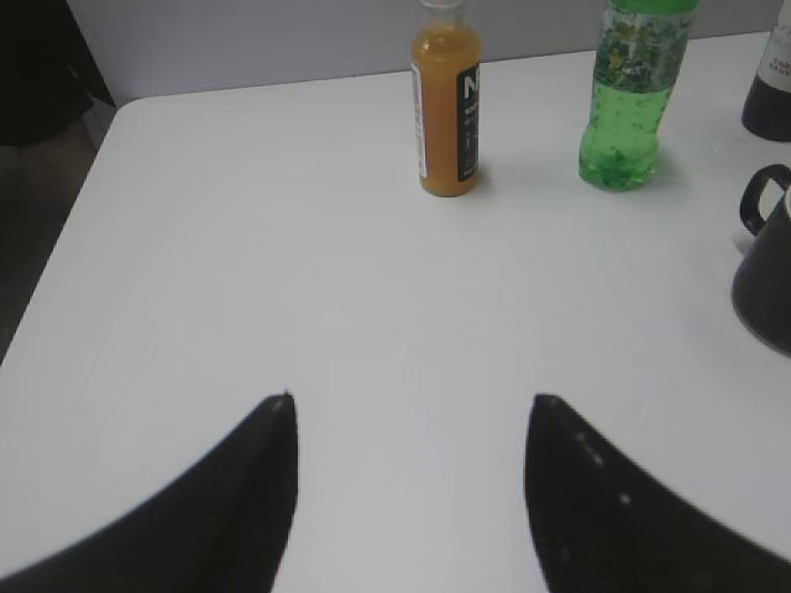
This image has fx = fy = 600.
Query: Would nudging the black mug leftward in the camera's view give it more room from the juice bottle at 446,48?
Result: no
Query: Should I advise someone starting from the juice bottle at 446,48 to search to the right in the image for the black mug?
Result: yes
Query: Moving your eyes downward from the top of the picture, which do you hit first: the black mug or the juice bottle at 446,48?
Result: the juice bottle
Query: If a loop walks image rows from top to bottom, which of the juice bottle at 446,48 or the black mug does it hit last?
Result: the black mug
